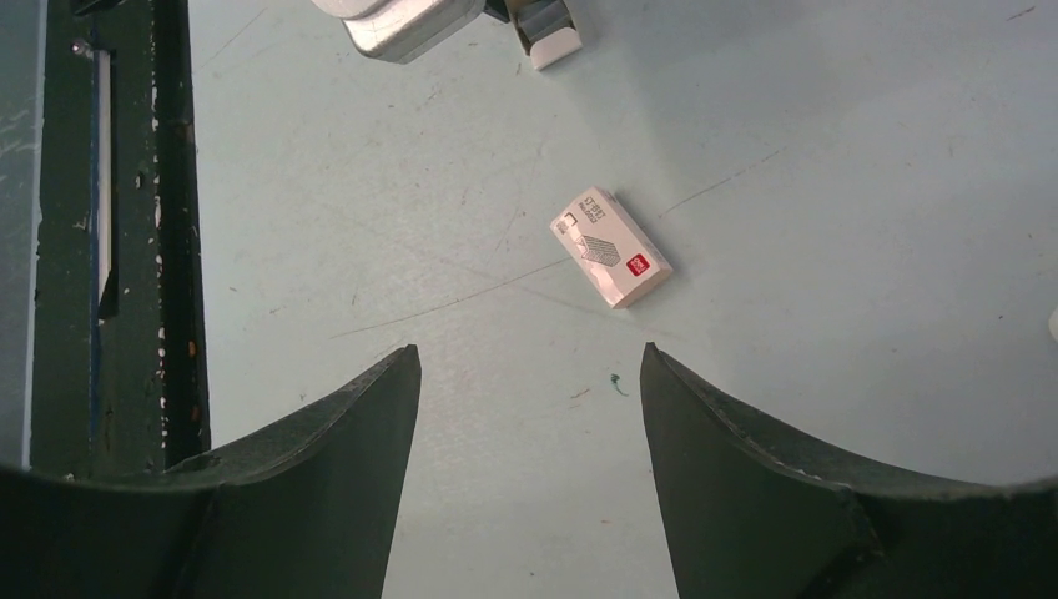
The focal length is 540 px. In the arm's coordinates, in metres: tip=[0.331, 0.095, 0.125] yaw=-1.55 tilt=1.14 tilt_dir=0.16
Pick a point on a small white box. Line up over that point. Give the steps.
Small white box: at (623, 262)
Spot straight below the gripper: (601, 386)
Gap right in the image ≈ 0.015 m
Gap up in the image ≈ 0.056 m
Image right, in the arm's axes = (cos(yaw), sin(yaw)) = (cos(-1.55), sin(-1.55)) = (0.021, -1.000)
Image up, in the arm's axes = (-sin(yaw), cos(yaw)) = (1.000, 0.021)
Move = gap right · image right + gap up · image up = 0.015 · (0.021, -1.000) + 0.056 · (1.000, 0.021) = (0.056, -0.014) m
New position = tip + move = (0.331, 0.095) + (0.056, -0.014) = (0.387, 0.081) m
Distance to move = √(0.056² + (-0.014)²) = 0.058 m
Lined up to begin with (within 0.02 m)? 0.058 ≥ 0.02, so no
